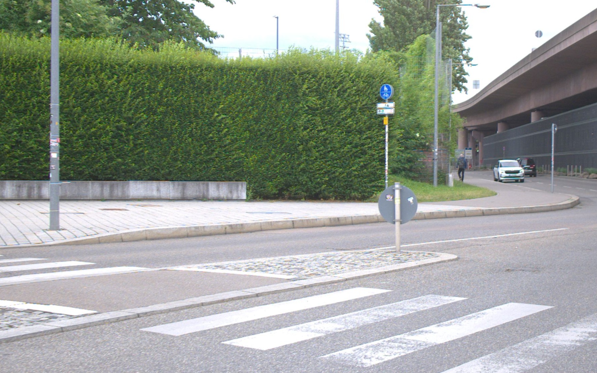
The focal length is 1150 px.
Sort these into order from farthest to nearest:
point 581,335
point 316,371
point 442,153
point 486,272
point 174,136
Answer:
point 442,153, point 174,136, point 486,272, point 581,335, point 316,371

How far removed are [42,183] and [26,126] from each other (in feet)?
4.79

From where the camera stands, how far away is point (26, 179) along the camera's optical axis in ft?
93.0

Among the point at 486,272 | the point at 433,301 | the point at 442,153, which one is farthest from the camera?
the point at 442,153

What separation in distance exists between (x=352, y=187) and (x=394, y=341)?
73.4 ft

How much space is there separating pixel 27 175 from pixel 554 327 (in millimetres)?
20337

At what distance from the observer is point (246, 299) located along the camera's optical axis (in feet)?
39.3

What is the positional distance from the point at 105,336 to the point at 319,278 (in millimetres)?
4595

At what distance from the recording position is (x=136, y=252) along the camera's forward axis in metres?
17.4

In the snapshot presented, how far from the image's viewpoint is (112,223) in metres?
21.6

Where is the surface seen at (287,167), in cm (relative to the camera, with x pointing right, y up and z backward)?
(-30, 51, -3089)

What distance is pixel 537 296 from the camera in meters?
12.8

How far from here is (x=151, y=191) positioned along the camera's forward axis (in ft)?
96.2

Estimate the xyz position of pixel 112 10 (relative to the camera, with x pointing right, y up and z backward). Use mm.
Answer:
(-4972, 4659, -30838)

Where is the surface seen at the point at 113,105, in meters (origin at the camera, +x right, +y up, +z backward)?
(-4.66, 2.03, -29.03)

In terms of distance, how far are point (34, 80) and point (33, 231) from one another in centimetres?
922

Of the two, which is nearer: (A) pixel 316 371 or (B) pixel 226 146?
(A) pixel 316 371

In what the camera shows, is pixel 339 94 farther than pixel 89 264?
Yes

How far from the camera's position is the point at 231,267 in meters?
15.0

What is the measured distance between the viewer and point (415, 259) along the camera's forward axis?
54.2 feet

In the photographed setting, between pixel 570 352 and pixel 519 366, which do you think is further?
pixel 570 352

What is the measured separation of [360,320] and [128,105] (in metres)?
19.3

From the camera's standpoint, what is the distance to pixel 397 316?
11004mm
